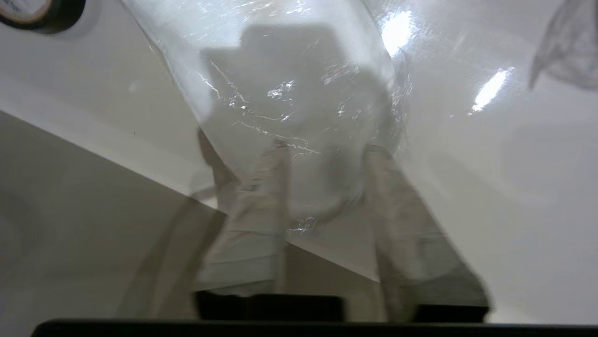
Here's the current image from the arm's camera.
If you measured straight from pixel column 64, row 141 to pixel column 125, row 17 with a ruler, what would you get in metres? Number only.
0.101
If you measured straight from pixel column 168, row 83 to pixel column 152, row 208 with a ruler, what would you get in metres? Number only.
0.089
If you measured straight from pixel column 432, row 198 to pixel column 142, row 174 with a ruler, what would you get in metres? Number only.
0.197
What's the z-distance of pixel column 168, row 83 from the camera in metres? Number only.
0.184
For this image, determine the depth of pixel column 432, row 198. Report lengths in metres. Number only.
0.188
